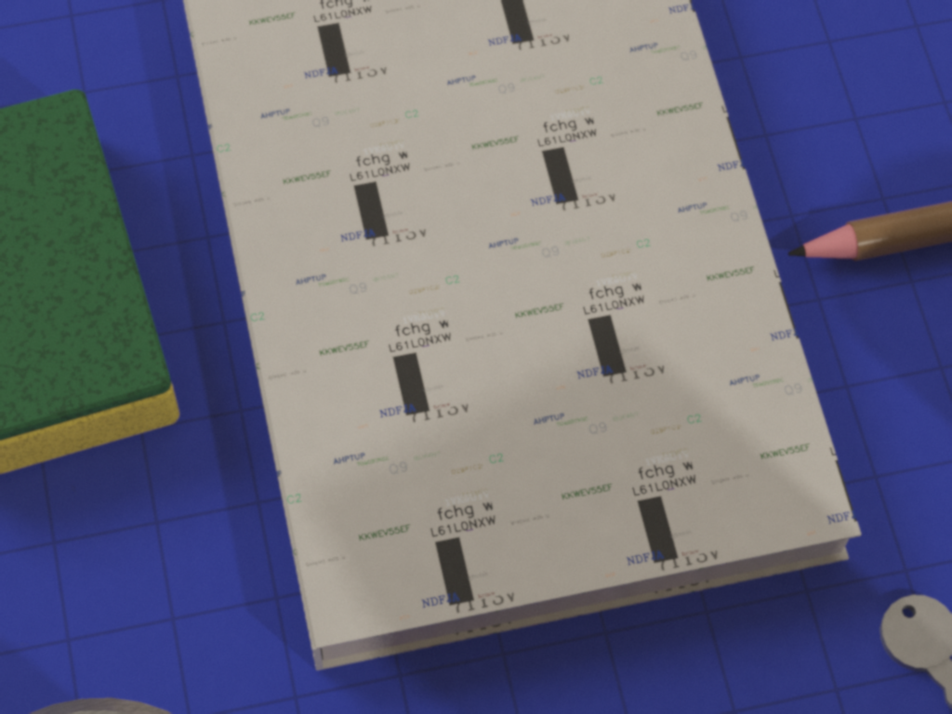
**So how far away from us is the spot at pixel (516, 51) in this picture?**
25.7 in

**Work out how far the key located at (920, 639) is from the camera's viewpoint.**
23.4 in

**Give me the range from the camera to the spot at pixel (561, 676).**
23.3 in

